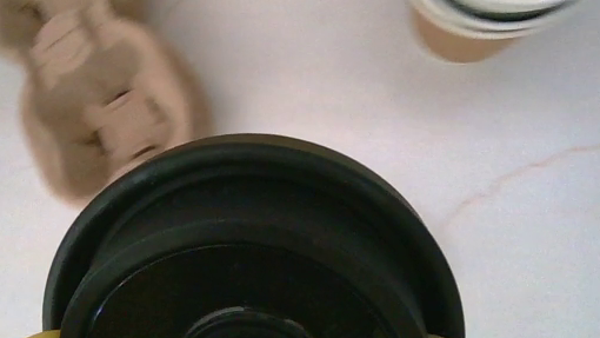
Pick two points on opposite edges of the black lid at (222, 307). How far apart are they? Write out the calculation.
Actual size ≈ 8.5 cm
Edge pixels: (45, 307), (460, 307)
Size in the image = 460 - 45 = 415 px
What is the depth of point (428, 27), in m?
0.25
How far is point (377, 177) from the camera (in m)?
0.09
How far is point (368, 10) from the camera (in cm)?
31.9
